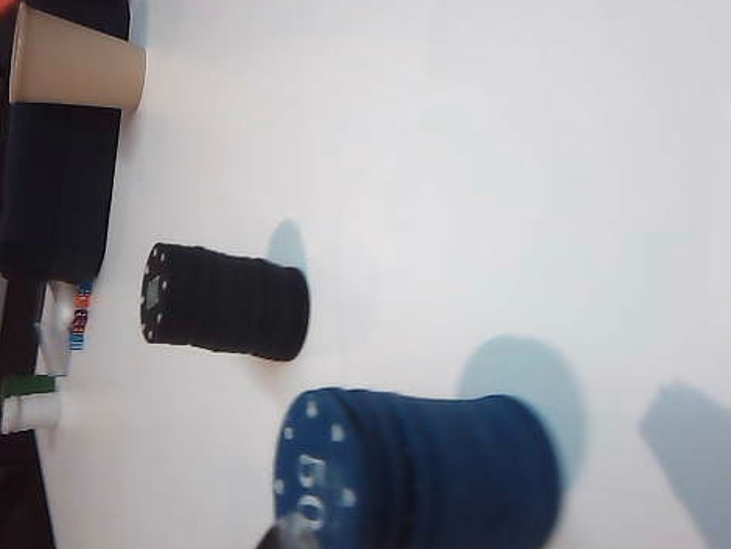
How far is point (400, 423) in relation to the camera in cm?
14.7

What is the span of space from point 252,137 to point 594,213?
229 millimetres

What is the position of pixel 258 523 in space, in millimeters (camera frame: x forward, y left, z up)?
(302, 45, -105)

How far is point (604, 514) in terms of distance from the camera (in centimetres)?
15.0

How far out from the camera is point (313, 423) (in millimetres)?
149

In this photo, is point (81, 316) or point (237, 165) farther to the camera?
point (81, 316)

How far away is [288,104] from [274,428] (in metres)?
0.14

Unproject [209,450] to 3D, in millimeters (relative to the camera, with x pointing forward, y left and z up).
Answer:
(365, 80, -90)

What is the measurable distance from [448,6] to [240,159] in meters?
0.18

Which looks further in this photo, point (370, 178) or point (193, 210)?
point (193, 210)

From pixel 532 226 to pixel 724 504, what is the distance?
0.242 feet

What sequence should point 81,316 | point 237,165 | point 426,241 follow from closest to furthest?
point 426,241 < point 237,165 < point 81,316

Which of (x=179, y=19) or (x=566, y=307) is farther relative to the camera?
(x=179, y=19)

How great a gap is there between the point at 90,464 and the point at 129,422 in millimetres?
134

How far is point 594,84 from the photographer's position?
0.16 m

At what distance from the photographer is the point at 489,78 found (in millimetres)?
194

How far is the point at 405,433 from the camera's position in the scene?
146 millimetres

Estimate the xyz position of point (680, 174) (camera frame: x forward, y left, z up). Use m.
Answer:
(0.140, -0.062, 0.020)

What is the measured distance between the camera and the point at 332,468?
141 millimetres

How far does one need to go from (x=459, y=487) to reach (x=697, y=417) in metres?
0.05

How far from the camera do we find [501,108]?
18.8cm

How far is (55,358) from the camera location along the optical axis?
0.78 m

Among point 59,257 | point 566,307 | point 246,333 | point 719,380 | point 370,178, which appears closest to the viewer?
point 719,380
